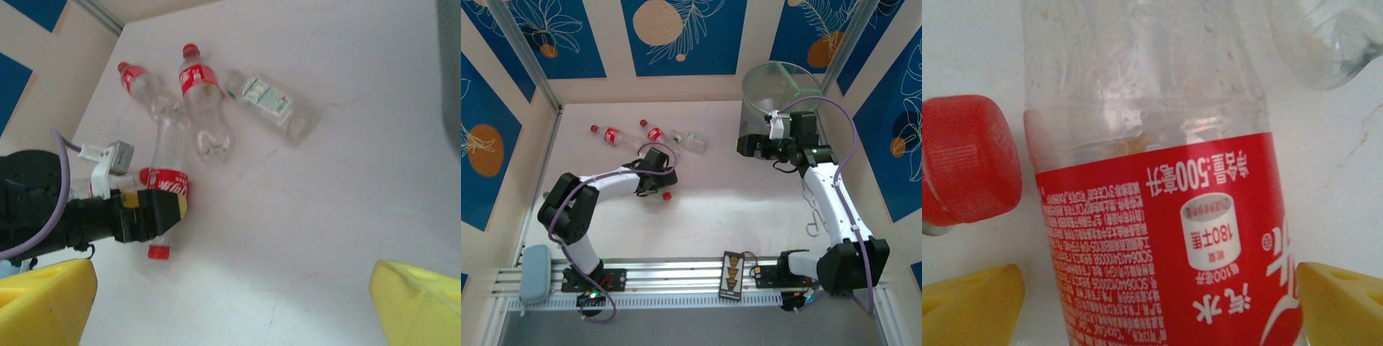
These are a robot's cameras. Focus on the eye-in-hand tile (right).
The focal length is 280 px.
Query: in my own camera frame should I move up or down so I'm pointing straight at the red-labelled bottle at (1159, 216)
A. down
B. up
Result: B
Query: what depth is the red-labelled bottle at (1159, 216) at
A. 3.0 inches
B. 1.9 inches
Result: B
